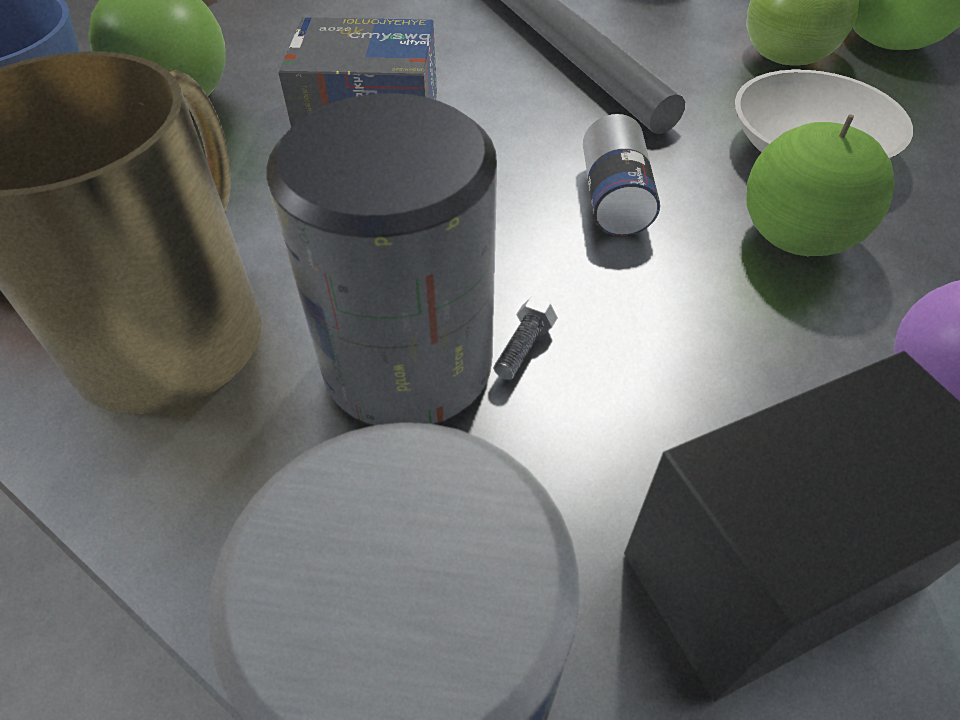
<question>How far is the mug at pixel (x=122, y=229) away from the battery at pixel (x=620, y=176)?</question>
<answer>22.2 cm.</answer>
<question>Which has the larger depth value, the bolt at pixel (x=530, y=327) or the mug at pixel (x=122, y=229)?</question>
<answer>The bolt.</answer>
<question>Quick one: depth of the spot at (x=326, y=168)?</question>
<answer>21.7 cm.</answer>
